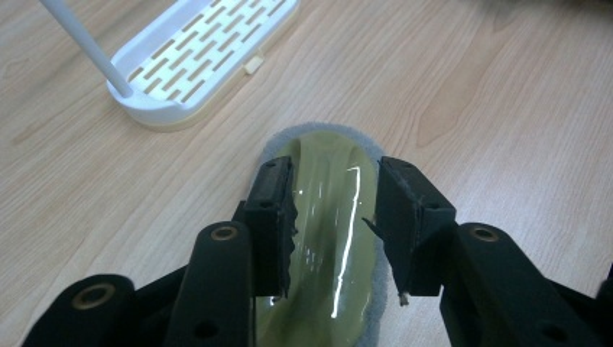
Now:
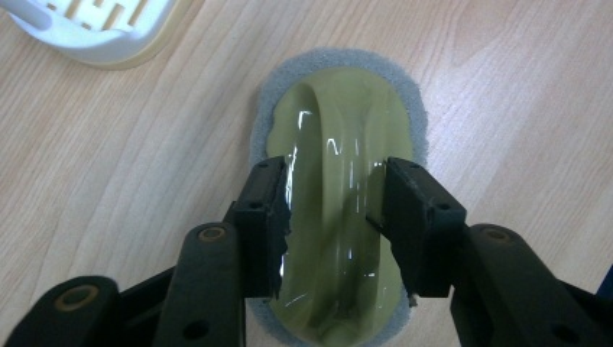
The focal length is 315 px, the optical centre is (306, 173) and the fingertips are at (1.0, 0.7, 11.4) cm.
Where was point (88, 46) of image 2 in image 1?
[151, 109]
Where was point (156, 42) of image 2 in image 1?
[197, 115]
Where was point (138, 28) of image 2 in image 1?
[187, 103]
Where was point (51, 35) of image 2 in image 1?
[129, 101]
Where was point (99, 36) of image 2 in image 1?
[160, 104]
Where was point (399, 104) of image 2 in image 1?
[368, 162]
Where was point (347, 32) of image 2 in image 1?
[336, 119]
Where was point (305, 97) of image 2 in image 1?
[295, 149]
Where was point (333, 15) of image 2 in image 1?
[326, 107]
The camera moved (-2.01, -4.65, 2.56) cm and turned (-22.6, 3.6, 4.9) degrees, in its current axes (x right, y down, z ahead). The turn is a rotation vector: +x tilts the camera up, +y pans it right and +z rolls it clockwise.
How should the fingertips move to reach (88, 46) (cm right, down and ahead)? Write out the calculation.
In image 1: (151, 109)
Lens distortion: small
Without the rotation = (151, 109) rotated by (22.6, -3.6, -4.9) degrees = (83, -27)
Parallax in y = -27 − 46 = -73 px
Pixels from centre = -27 − 173 = -200 px
Depth = (focal length × move down − pixels from centre × move ahead) / parallax = (315 × (-4.65) − (-200) × 2.56) / (-73) = (-1464.75 − (-512)) / (-73) = -952.75 / (-73) = 13.1 cm
Right of the camera = (x − centre x) × depth / focal length = (88 − 306) × 13.1 / 315 = -9.1 cm
Down from the camera = (y − centre y) × depth / focal length = (46 − 173) × 13.1 / 315 = -5.3 cm
Offset = (right, down, depth) − fingertips = (-9.1, -5.3, 13.1) − (1.0, 0.7, 11.4) = (-10.1, -6.0, 1.7) cm
Would closing now pinch that exact spot? no
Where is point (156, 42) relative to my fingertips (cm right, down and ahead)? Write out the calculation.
In image 1: (197, 115)
Lens distortion: small
Without the rotation = (197, 115) rotated by (22.6, -3.6, -4.9) degrees = (142, -22)
Parallax in y = -22 − 42 = -64 px
Pixels from centre = -22 − 173 = -195 px
Depth = (focal length × move down − pixels from centre × move ahead) / parallax = (315 × (-4.65) − (-195) × 2.56) / (-64) = (-1464.75 − (-499.2)) / (-64) = -965.55 / (-64) = 15.1 cm
Right of the camera = (x − centre x) × depth / focal length = (156 − 306) × 15.1 / 315 = -7.2 cm
Down from the camera = (y − centre y) × depth / focal length = (42 − 173) × 15.1 / 315 = -6.3 cm
Offset = (right, down, depth) − fingertips = (-7.2, -6.3, 15.1) − (1.0, 0.7, 11.4) = (-8.2, -7.0, 3.7) cm
Would closing now pinch that exact spot? no
